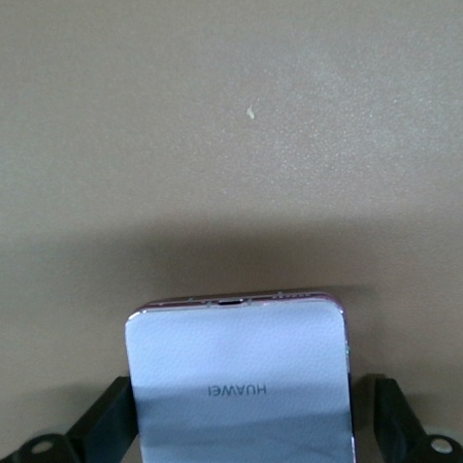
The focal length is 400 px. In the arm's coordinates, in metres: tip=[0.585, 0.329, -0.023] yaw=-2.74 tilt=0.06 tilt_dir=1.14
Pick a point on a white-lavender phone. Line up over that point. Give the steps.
White-lavender phone: pixel (239, 376)
Where the gripper would land: (257, 387)
Error right in the picture ≈ -0.001 m
Error up in the picture ≈ 0.022 m
Picture right, in the arm's axes = (cos(yaw), sin(yaw)) = (cos(-2.74), sin(-2.74)) = (-0.920, -0.391)
Picture up, in the arm's axes = (-sin(yaw), cos(yaw)) = (0.391, -0.920)
Move = error right · picture right + error up · picture up = -0.001 · (-0.920, -0.391) + 0.022 · (0.391, -0.920) = (0.010, -0.020) m
Goal = tip + move = (0.585, 0.329) + (0.010, -0.020) = (0.595, 0.309) m
Length of the move = √(0.010² + (-0.020)²) = 0.022 m
Lined up to begin with (within 0.02 m)? 0.022 ≥ 0.02, so no
